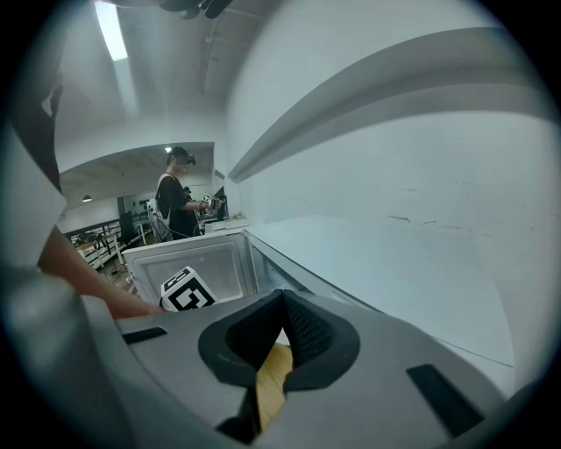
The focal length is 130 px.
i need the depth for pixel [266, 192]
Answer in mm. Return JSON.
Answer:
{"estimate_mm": 1217}
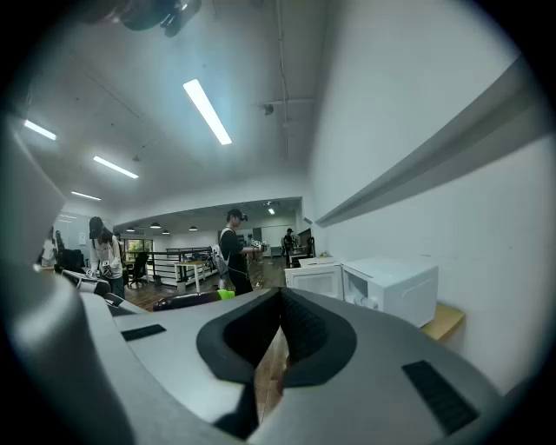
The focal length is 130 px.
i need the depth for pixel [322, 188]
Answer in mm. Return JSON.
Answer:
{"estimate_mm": 1946}
